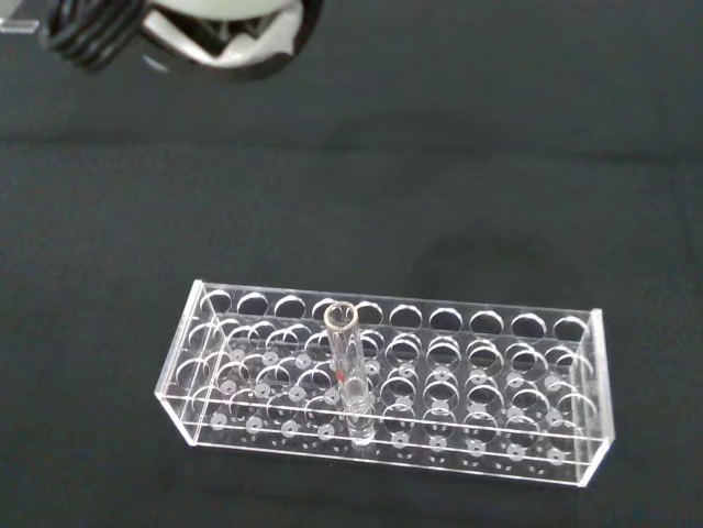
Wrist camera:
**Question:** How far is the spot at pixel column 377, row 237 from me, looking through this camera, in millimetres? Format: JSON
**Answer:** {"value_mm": 534}

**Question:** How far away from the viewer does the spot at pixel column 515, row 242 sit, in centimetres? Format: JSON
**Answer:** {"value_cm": 52.3}

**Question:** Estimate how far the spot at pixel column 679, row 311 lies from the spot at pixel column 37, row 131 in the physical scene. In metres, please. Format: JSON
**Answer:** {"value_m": 0.573}

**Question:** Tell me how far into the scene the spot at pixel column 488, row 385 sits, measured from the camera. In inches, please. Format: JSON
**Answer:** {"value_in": 16.0}

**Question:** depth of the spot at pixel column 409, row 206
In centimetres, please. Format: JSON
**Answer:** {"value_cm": 55.3}

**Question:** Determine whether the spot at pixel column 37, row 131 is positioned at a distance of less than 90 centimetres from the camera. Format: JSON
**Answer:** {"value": true}

